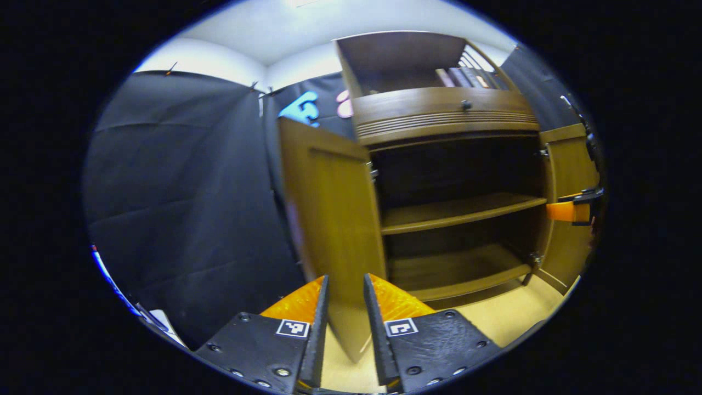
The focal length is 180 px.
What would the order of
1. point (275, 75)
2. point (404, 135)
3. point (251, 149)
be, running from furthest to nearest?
point (275, 75), point (251, 149), point (404, 135)

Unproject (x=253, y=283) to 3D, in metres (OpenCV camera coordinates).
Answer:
(-0.426, 0.422, 0.601)

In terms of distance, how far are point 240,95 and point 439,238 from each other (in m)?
1.25

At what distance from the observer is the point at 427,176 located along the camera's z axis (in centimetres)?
63.4

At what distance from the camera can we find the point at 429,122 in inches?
12.86

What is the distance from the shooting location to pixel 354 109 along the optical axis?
361mm

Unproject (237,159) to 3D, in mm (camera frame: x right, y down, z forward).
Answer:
(-501, -198, 650)

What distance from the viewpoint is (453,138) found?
323 mm

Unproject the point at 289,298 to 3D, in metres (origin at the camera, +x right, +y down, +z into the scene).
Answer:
(-0.040, 0.076, 0.095)

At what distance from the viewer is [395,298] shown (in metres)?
0.09

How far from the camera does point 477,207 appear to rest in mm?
419

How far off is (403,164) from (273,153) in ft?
2.16

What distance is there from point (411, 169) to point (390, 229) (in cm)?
35.7

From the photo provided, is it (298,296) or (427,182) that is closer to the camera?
(298,296)

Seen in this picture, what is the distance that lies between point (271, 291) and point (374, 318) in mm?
832

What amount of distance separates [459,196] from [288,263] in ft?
2.90

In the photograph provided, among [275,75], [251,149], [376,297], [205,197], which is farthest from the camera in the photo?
[275,75]

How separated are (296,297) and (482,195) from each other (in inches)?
29.44

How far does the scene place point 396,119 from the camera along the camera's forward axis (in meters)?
0.34

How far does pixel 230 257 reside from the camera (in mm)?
545

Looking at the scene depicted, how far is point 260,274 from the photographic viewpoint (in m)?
0.65

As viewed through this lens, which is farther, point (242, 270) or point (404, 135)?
point (242, 270)

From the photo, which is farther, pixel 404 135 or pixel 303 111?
pixel 303 111
